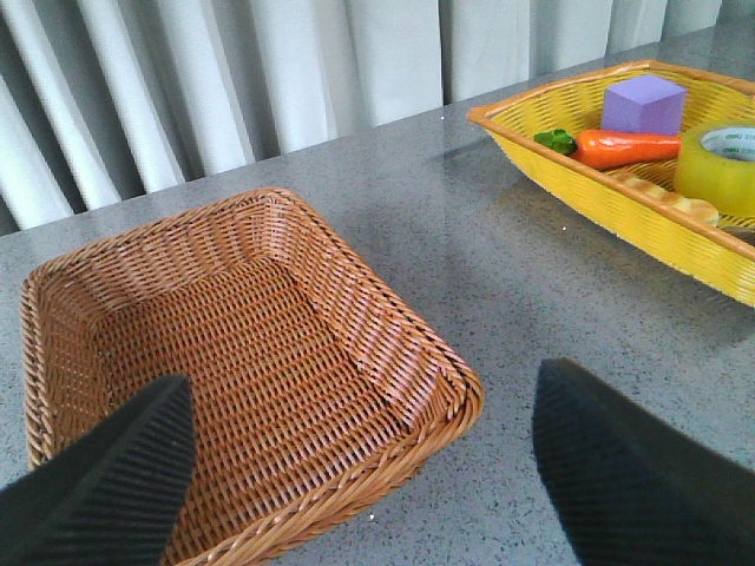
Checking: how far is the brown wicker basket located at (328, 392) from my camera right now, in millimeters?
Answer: 405mm.
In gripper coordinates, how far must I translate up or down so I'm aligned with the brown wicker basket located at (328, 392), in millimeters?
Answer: 157mm down.
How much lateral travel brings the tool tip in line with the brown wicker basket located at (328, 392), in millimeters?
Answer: 30mm to the left.
